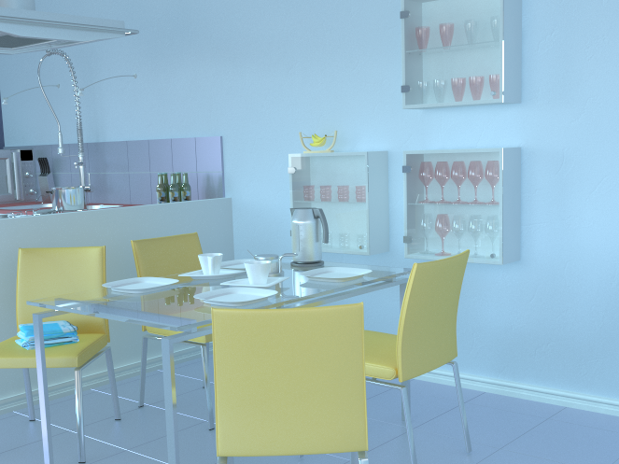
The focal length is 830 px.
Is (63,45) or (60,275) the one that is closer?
(60,275)

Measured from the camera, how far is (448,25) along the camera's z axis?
10.7 ft

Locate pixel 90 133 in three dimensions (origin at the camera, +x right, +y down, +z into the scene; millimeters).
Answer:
(-1348, -606, 5091)

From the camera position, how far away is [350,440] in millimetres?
1935

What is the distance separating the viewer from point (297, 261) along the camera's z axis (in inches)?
127

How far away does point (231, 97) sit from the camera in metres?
4.29

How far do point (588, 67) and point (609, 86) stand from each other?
4.2 inches

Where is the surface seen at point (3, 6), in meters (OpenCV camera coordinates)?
(-1.32, -0.98, 3.60)

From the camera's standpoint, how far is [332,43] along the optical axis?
3.84 m

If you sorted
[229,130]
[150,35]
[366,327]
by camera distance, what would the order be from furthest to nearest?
1. [150,35]
2. [229,130]
3. [366,327]

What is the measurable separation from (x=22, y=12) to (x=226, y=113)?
120 centimetres

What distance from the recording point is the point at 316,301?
269 centimetres

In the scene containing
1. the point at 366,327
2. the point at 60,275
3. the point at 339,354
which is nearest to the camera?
the point at 339,354

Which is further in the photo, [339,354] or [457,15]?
[457,15]

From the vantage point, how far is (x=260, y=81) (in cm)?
415

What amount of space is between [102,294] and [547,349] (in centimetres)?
176

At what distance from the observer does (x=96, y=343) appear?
2.99 meters

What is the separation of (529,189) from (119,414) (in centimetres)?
185

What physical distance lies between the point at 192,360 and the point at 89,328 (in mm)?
1070

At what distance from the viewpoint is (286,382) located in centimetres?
190

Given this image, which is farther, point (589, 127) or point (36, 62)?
point (36, 62)

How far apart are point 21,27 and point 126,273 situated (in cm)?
116

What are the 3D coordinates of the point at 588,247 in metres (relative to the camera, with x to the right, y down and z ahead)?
(1.06, 0.06, 3.16)
